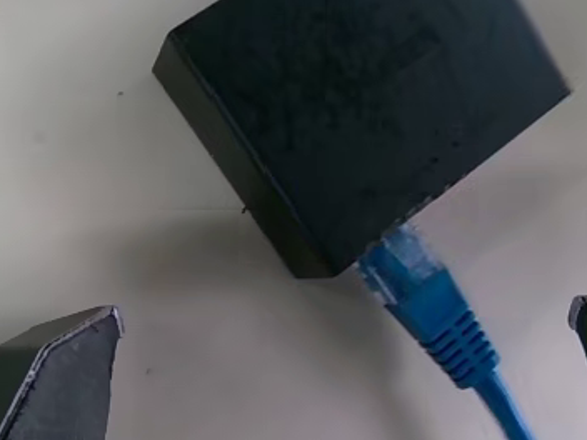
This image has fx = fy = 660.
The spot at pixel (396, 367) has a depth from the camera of 12.3 cm.
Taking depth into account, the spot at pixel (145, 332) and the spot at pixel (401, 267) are 4.4 cm apart.
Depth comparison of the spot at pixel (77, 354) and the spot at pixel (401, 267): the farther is the spot at pixel (401, 267).
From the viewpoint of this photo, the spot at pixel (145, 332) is 10.7 cm away.
